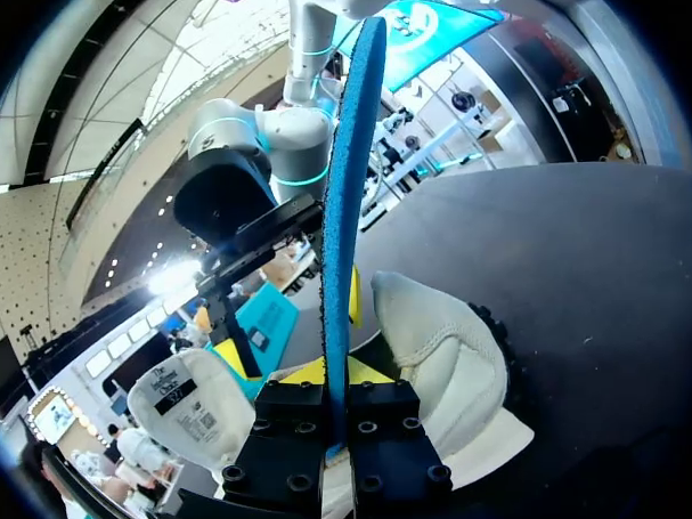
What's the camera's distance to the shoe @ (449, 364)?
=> approx. 0.086 metres
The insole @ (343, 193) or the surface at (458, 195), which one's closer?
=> the insole @ (343, 193)
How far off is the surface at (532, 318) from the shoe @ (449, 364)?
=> approx. 0.121 metres
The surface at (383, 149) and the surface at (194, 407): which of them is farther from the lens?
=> the surface at (383, 149)
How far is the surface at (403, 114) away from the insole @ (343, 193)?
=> approx. 3.093 metres
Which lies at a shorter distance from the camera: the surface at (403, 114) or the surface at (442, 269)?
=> the surface at (442, 269)
